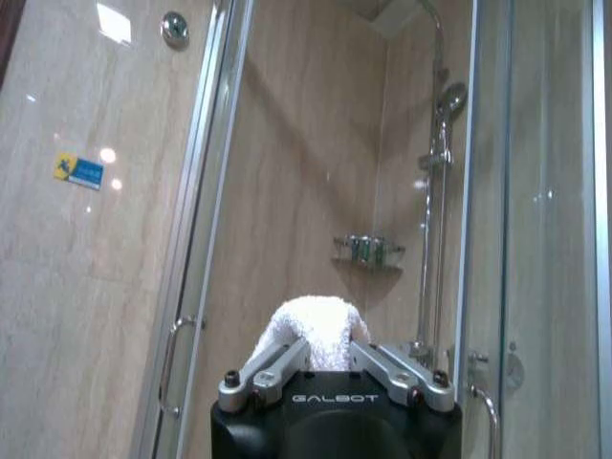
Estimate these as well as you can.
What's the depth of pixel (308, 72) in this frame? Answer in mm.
1396 millimeters
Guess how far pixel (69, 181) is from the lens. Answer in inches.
38 inches
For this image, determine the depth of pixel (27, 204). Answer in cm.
91 centimeters
